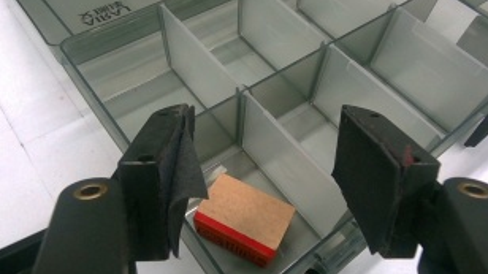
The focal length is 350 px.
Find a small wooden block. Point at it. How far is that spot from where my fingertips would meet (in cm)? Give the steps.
Where the fingertips would meet: at (262, 140), depth ≈ 10.8 cm
Small wooden block: at (243, 217), depth ≈ 13.6 cm
Forward = object depth - fingertip depth = 13.6 - 10.8 = 2.8 cm
Right of the fingertips ≈ -0.6 cm
Down from the fingertips ≈ 2.9 cm
Distance = √(forward² + right² + down²) = √(2.8² + (-0.6)² + 2.9²) = 4.1 cm
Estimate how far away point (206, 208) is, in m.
0.14
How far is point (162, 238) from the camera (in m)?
0.08
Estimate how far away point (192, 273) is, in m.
0.14
